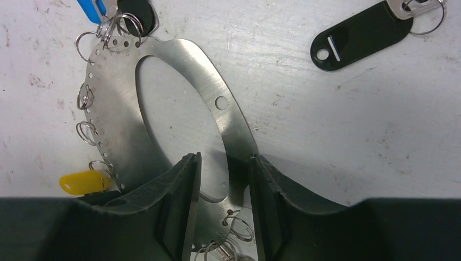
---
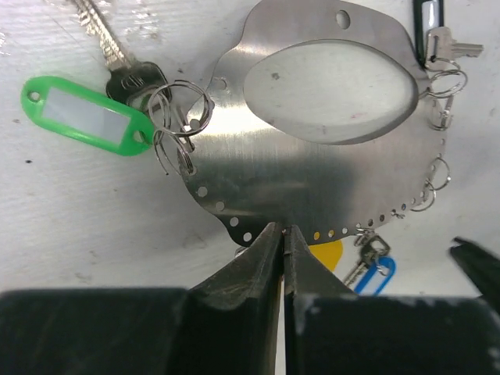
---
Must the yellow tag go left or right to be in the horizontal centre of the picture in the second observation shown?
Left.

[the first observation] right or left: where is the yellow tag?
Left.

